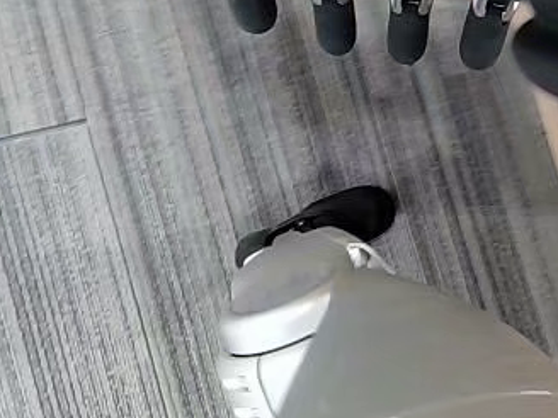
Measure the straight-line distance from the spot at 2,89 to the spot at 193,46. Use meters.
0.20 m.
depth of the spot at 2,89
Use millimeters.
614 mm.
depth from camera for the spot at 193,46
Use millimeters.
617 mm.
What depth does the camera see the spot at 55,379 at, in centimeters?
60 cm.
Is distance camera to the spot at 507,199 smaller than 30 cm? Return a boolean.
False
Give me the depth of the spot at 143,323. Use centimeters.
60 cm.
